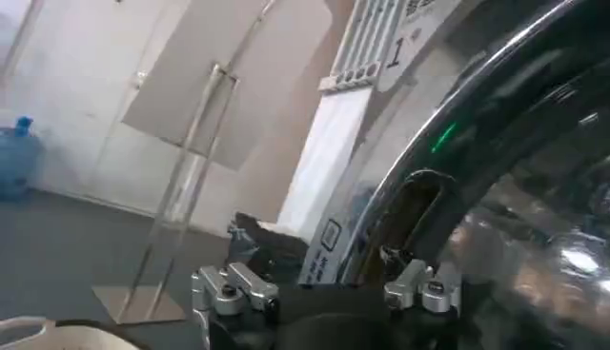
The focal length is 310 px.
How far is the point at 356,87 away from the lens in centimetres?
169.9

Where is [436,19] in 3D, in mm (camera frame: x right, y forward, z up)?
(110, 262, 136)

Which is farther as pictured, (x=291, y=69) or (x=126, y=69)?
(x=126, y=69)

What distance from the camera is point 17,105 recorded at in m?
2.182

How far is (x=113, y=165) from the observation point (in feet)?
8.294

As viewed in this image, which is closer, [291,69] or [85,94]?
[291,69]

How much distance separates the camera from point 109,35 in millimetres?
2410

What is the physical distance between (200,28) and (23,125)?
150.2 centimetres

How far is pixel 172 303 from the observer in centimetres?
145.6

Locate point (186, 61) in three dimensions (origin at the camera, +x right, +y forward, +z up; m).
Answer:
(-0.455, 1.164, 0.445)

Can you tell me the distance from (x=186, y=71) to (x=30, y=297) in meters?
0.983

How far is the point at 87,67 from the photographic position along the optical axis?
93.25 inches

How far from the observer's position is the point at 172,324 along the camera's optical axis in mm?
1310

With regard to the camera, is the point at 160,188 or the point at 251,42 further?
the point at 160,188

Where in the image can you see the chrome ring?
(534, 190)

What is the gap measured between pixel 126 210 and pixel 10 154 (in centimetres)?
94.5

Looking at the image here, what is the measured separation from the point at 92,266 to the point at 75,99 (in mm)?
1553

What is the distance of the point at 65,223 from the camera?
186.6 cm
